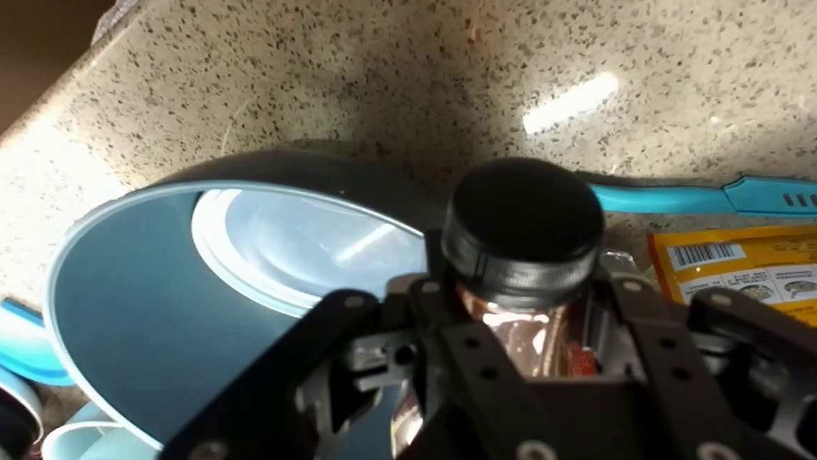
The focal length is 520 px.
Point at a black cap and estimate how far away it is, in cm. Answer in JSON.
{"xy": [523, 228], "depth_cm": 12.5}
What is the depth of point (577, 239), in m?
0.123
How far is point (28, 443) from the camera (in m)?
0.560
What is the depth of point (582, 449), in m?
0.080
